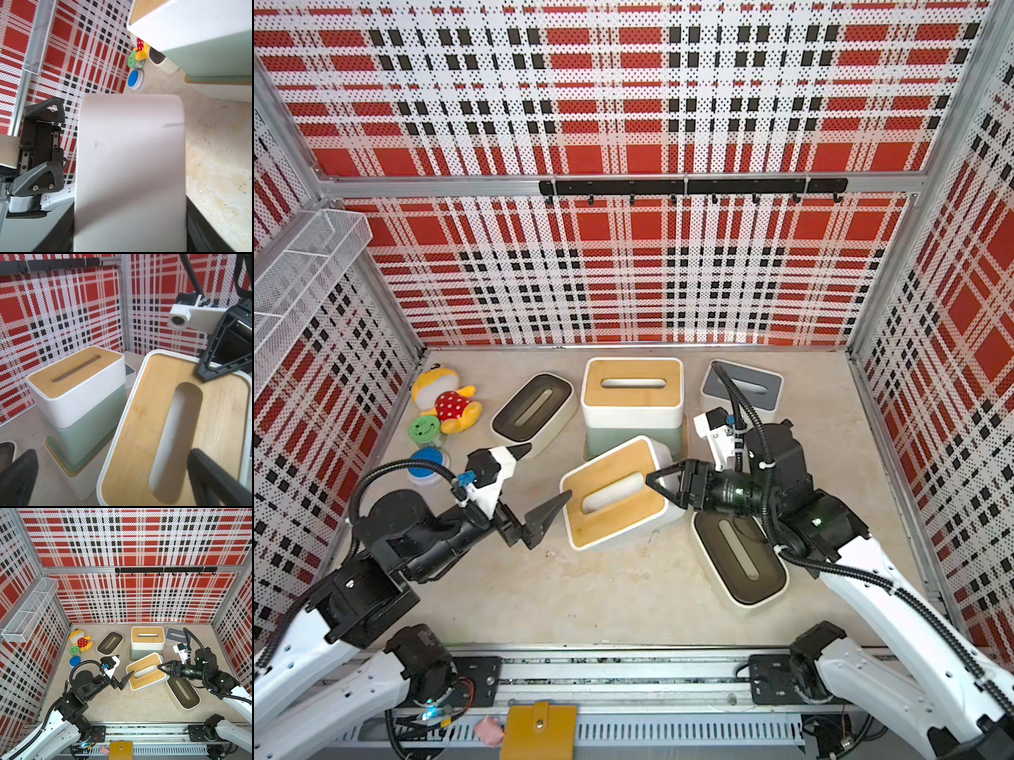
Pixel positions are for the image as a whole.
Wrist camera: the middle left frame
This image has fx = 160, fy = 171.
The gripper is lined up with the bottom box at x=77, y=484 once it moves 67 mm to the left and 239 mm down.
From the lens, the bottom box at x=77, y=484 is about 306 mm away.
